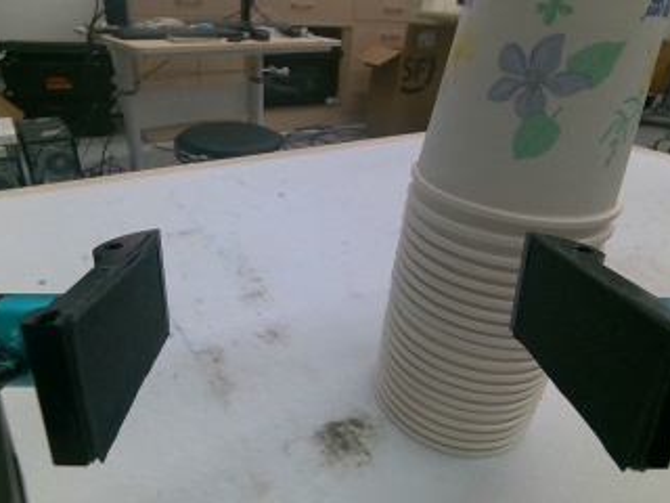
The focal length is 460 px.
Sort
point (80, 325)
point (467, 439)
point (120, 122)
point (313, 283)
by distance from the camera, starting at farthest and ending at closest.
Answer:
point (120, 122), point (313, 283), point (467, 439), point (80, 325)

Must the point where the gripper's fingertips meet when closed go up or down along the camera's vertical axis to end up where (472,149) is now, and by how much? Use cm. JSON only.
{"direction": "up", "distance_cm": 3.9}

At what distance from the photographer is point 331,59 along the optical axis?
2.853 m

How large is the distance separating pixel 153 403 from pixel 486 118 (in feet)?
0.595

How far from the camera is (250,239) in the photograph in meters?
0.344

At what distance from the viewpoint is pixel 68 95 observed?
226.8cm

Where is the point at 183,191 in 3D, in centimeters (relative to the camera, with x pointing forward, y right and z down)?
(41.1, -14.1, -5.5)

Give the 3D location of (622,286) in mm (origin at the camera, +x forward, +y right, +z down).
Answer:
(79, 48, 6)

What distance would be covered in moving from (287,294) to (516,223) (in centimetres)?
16.9

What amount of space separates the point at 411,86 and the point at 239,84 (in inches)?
43.69

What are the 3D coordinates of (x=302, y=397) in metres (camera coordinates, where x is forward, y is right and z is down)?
(0.217, -0.016, 0.070)

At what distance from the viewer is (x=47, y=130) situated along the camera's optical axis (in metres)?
1.465

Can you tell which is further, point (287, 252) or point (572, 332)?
point (287, 252)

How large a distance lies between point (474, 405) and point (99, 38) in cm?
167.5

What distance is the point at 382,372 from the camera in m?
0.213

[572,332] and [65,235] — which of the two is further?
[65,235]

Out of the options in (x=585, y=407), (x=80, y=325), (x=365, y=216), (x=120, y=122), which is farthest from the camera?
(x=120, y=122)

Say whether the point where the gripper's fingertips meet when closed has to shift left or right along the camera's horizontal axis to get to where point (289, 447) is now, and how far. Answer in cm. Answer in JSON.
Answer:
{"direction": "left", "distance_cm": 2.0}

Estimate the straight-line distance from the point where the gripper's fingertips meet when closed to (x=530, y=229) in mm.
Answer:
70

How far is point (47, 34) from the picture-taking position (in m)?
2.235

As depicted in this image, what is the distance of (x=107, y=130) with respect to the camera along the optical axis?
244.7cm

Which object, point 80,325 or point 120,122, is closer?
point 80,325

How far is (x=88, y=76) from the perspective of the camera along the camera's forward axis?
7.478ft

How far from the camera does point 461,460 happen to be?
7.71 inches

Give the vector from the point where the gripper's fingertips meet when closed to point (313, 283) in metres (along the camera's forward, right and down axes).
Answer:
(0.186, -0.016, 0.014)

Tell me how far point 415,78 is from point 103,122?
1.774 m

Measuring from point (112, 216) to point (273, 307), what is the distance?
176 millimetres
